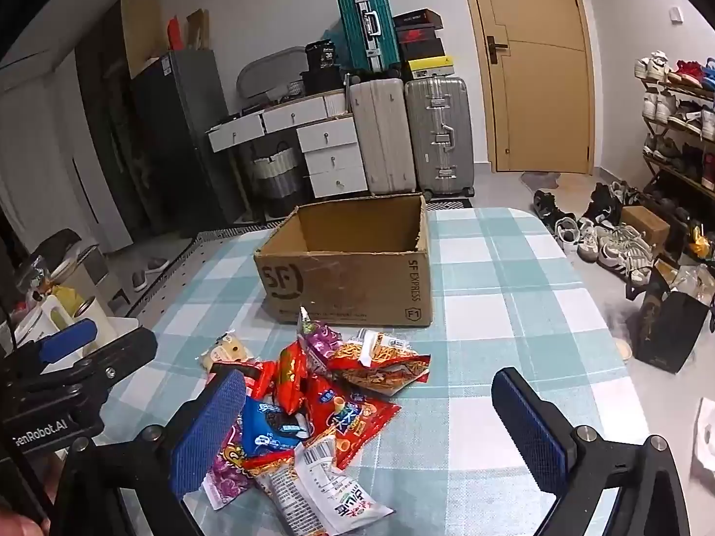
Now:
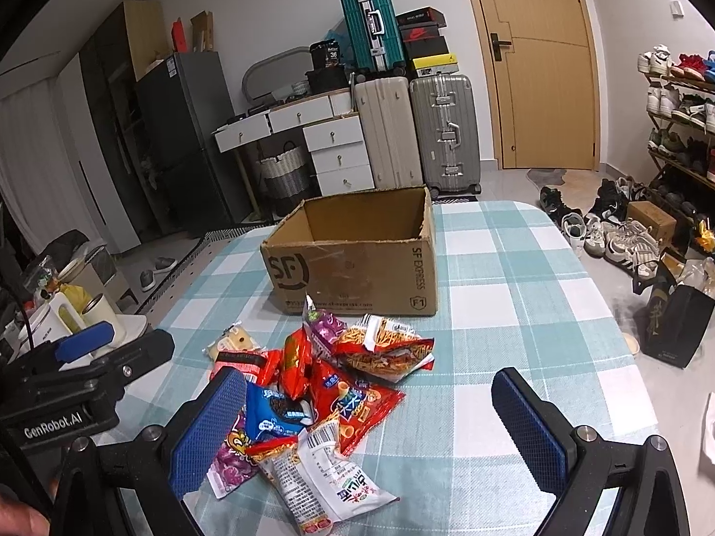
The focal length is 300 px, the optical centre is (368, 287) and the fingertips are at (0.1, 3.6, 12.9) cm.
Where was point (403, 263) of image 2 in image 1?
[399, 274]
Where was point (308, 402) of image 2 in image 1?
[303, 415]
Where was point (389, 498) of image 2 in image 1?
[386, 512]
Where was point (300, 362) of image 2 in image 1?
[295, 377]
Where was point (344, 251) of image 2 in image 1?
[339, 262]
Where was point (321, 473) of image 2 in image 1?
[319, 489]
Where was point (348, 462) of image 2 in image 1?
[345, 477]
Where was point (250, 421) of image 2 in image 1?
[245, 435]
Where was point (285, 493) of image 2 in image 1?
[283, 508]
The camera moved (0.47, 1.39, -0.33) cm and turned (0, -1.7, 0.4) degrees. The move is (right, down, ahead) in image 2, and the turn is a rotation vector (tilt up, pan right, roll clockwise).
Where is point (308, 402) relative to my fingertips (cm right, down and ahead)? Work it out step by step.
In image 1: (303, 415)
Lens distortion: too large to triangulate
Estimated depth ~ 28.5 cm
Right of the camera ~ -6.2 cm
Down from the camera ~ 11.7 cm
From the fingertips = (right, down, depth) - fingertips = (-6.2, 11.7, 28.5) - (0.1, 3.6, 12.9) = (-6.3, 8.1, 15.6) cm
Between the fingers? no
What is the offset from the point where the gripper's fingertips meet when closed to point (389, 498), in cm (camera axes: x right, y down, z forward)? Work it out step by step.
In image 1: (386, 512)
Lens distortion: too large to triangulate
Estimated depth ~ 20.0 cm
Right of the camera ~ 1.8 cm
Down from the camera ~ 17.3 cm
From the fingertips = (right, down, depth) - fingertips = (1.8, 17.3, 20.0) - (0.1, 3.6, 12.9) = (1.7, 13.7, 7.1) cm
Between the fingers? no
